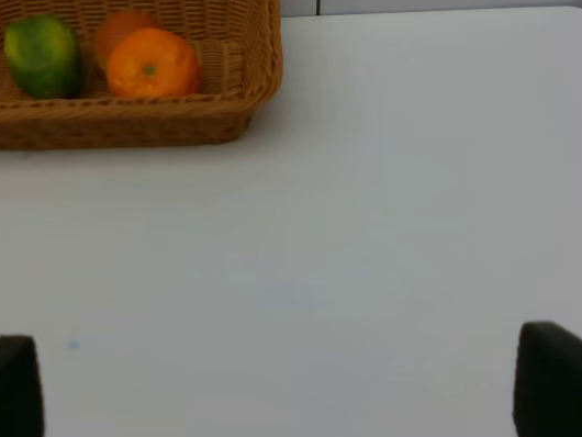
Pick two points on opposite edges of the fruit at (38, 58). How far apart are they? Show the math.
True size ≈ 5.7 cm
Edge pixels: (9, 64), (79, 50)
Apparent size = sqrt((79 - 9)^2 + (64 - 50)^2) = 71 px
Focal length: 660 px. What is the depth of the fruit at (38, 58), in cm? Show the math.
Depth = focal length * true size / apparent size = 660 * 5.7 / 71 = 53.0 cm
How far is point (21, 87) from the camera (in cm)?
55.6
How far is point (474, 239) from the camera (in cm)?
47.2
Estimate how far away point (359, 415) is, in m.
0.385
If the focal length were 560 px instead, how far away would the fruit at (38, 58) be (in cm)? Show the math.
Depth = focal length * true size / apparent size = 560 * 5.7 / 71 = 45.0 cm
